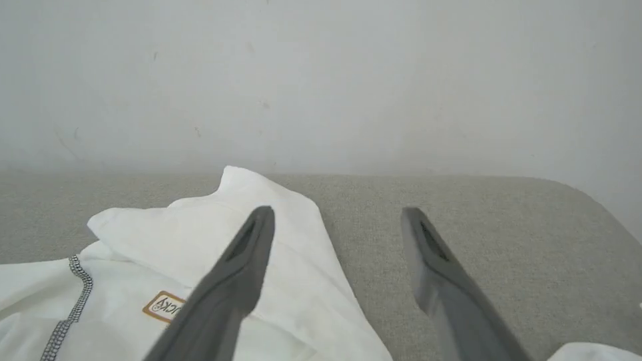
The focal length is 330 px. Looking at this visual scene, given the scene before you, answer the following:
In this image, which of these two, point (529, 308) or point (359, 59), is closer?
point (529, 308)

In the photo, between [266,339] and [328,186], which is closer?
[266,339]

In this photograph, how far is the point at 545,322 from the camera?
0.236m

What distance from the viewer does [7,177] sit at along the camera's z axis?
1.599ft

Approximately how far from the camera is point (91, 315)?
0.257 meters

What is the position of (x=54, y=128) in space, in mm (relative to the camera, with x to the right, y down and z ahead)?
(-471, -92, 604)

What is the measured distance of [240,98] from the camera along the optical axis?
0.527 metres

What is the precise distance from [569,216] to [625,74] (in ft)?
0.810

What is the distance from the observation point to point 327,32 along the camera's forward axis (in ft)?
1.504

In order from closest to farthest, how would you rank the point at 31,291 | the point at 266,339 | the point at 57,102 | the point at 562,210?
the point at 266,339 → the point at 31,291 → the point at 562,210 → the point at 57,102

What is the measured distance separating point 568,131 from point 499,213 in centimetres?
23.7

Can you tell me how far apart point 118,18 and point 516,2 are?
1.766ft

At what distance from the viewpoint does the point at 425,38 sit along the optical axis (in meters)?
0.446

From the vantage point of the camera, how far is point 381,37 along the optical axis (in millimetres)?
452

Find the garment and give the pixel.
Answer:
(180,295)

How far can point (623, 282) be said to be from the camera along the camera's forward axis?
0.269 metres

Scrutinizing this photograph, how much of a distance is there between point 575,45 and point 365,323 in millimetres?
465

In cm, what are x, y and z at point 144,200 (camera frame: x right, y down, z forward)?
(-21.3, 2.5, 40.9)
